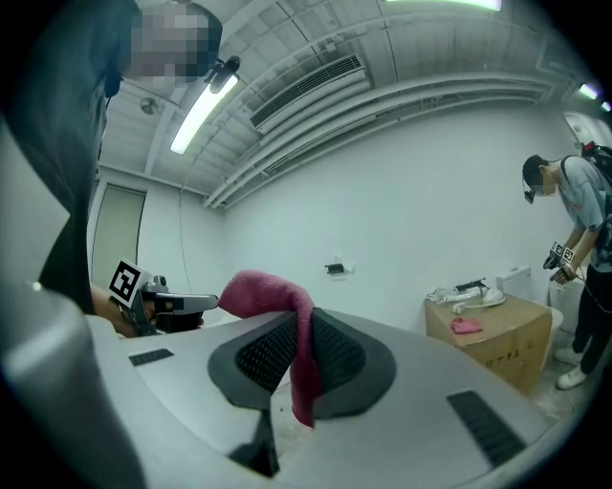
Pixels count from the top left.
Going by depth from the camera, is pixel x=193, y=130 the nearer one relative to the pink cloth at x=274, y=289? Yes or no?

no

depth of pixel x=296, y=214
Answer in metres. Number only.

1.75

How far does pixel x=368, y=192 lie from the point of view of this shot (metres)? Number only.

1.32

Depth estimate for pixel x=435, y=194, please. Answer in metres. Number only.

1.00

Has pixel x=384, y=166 got more than 2 m of space between it and the camera? Yes or no?

no

